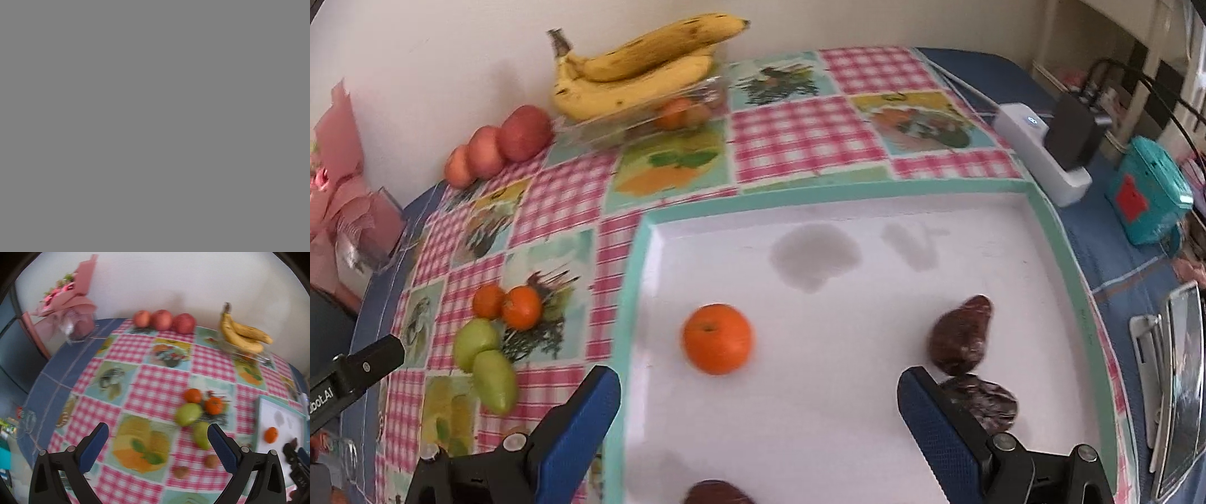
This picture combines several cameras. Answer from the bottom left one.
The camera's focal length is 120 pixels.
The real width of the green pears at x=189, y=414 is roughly 3.7 cm.
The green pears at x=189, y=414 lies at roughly 19.6 cm from the camera.
